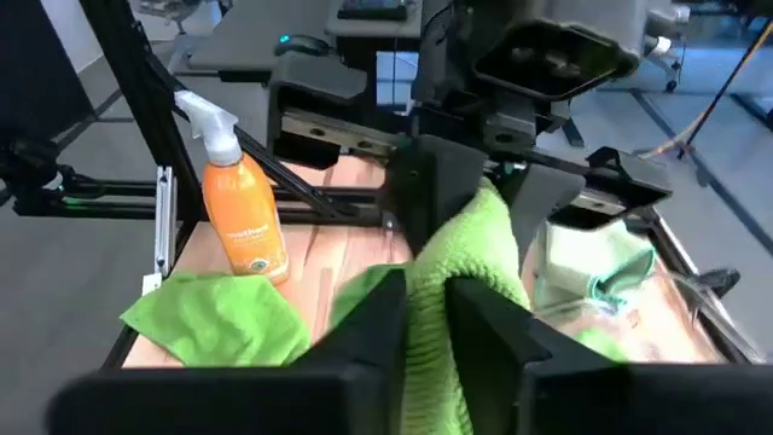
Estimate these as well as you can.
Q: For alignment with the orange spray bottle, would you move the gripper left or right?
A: left
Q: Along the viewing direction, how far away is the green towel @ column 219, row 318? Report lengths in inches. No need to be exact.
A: 18
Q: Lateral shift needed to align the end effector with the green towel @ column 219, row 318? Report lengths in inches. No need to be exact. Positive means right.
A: -9
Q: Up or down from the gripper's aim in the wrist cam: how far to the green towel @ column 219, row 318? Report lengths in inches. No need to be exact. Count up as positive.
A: -9
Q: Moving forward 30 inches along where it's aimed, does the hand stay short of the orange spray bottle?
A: Nope
